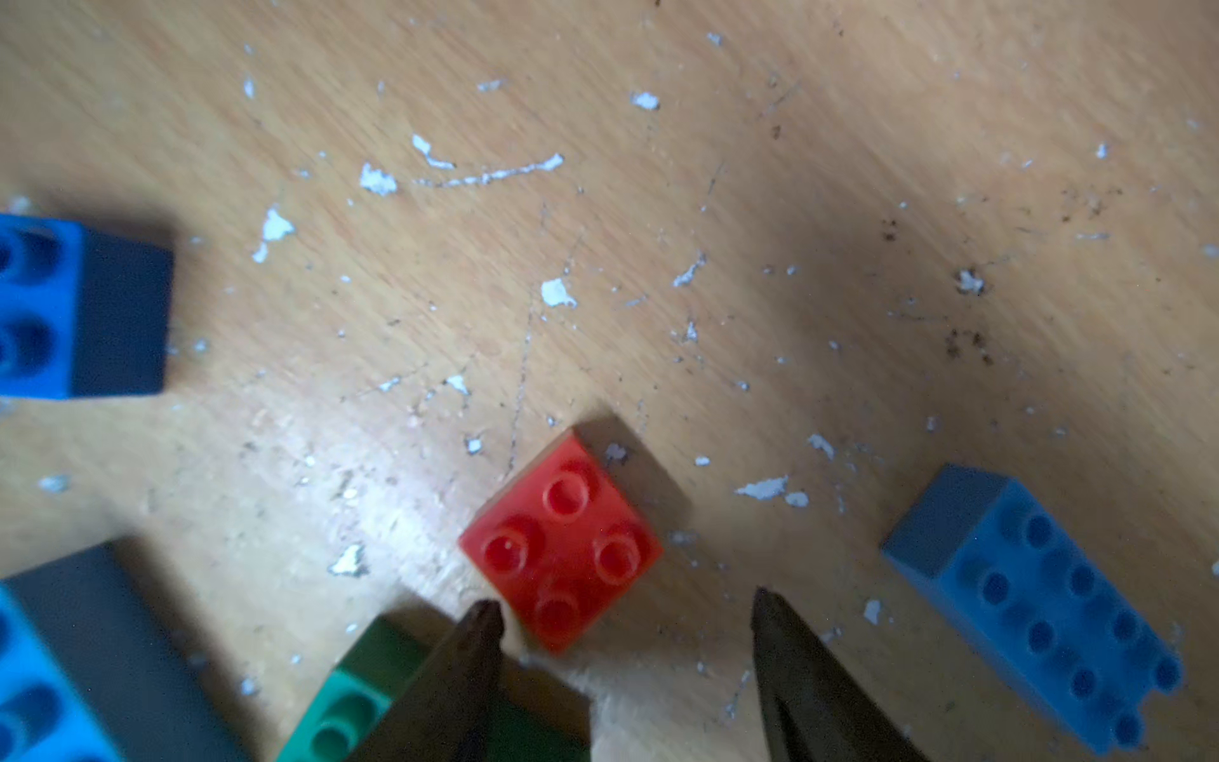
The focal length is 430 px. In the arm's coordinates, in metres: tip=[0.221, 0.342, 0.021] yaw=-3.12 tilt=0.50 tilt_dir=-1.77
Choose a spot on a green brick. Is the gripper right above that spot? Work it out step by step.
Green brick: pixel (350, 700)
Going straight down, the gripper lands at: (612, 589)
Error right in the picture ≈ -0.055 m
Error up in the picture ≈ -0.011 m
Picture right, in the arm's axes = (cos(yaw), sin(yaw)) = (cos(-3.12), sin(-3.12)) = (-1.000, -0.022)
Picture up, in the arm's axes = (-sin(yaw), cos(yaw)) = (0.022, -1.000)
Move = error right * picture right + error up * picture up = -0.055 * (-1.000, -0.022) + (-0.011) * (0.022, -1.000) = (0.055, 0.012) m
New position = tip + move = (0.221, 0.342) + (0.055, 0.012) = (0.276, 0.354) m
Length of the move = sqrt(0.055^2 + 0.012^2) = 0.056 m
Lined up (within 0.02 m)? 0.056 >= 0.02, so no
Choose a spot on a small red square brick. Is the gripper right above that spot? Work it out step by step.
Small red square brick: pixel (560, 540)
Going straight down, the gripper lands at: (612, 589)
Error right in the picture ≈ -0.014 m
Error up in the picture ≈ 0.018 m
Picture right, in the arm's axes = (cos(yaw), sin(yaw)) = (cos(-3.12), sin(-3.12)) = (-1.000, -0.022)
Picture up, in the arm's axes = (-sin(yaw), cos(yaw)) = (0.022, -1.000)
Move = error right * picture right + error up * picture up = -0.014 * (-1.000, -0.022) + 0.018 * (0.022, -1.000) = (0.014, -0.018) m
New position = tip + move = (0.221, 0.342) + (0.014, -0.018) = (0.235, 0.324) m
Length of the move = sqrt(0.014^2 + (-0.018)^2) = 0.023 m
Lined up (within 0.02 m)? 0.023 >= 0.02, so no
